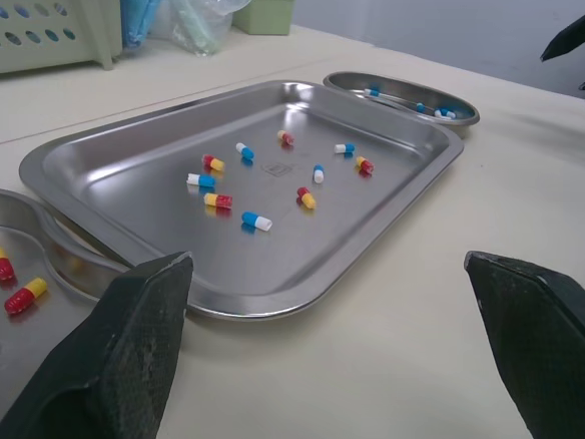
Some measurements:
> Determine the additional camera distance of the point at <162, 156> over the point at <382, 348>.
About 12.3 cm.
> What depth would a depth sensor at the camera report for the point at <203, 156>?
Approximately 30.1 cm.
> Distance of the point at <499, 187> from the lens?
That's 33.3 cm.
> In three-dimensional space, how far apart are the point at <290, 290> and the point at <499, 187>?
Estimated: 24.7 cm.
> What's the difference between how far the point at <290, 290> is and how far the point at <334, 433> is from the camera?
The point at <290, 290> is farther by 2.4 cm.
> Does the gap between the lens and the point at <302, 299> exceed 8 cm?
yes
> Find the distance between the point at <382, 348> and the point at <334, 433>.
About 4.9 cm apart.
